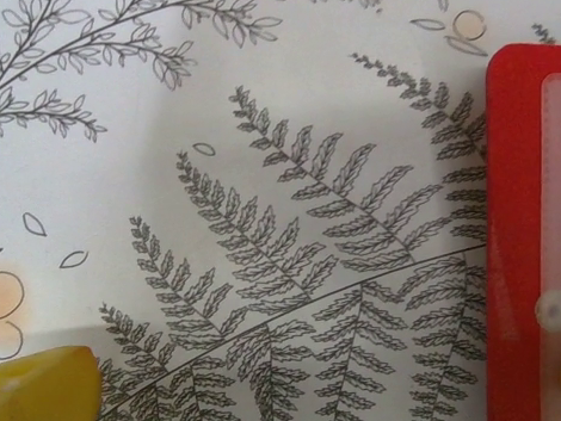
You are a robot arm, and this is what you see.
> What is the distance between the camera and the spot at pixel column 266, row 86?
Estimated at 10.8 centimetres.
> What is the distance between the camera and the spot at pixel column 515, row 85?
Estimated at 9.3 centimetres.
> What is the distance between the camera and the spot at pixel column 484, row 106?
Estimated at 10.3 centimetres.
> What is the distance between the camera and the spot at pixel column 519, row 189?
Estimated at 9.4 centimetres.
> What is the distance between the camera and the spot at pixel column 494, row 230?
Estimated at 9.5 centimetres.
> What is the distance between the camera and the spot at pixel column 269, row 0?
Estimated at 10.8 centimetres.
